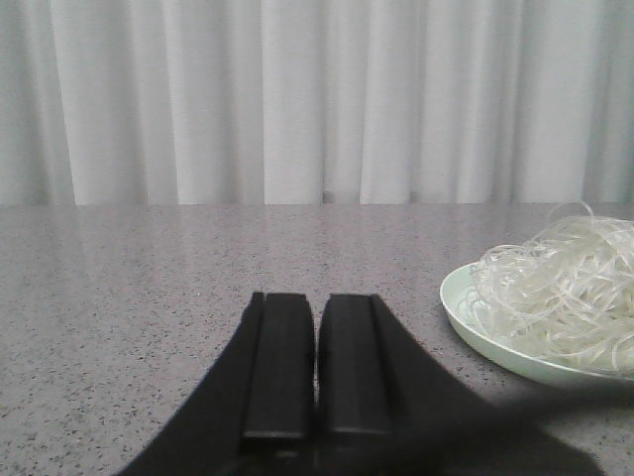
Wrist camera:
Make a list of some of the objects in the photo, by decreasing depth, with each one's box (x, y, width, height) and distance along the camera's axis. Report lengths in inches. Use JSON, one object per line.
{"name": "white curtain", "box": [0, 0, 634, 204], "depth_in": 27.5}
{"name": "light green plate", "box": [440, 264, 194, 124], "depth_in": 15.1}

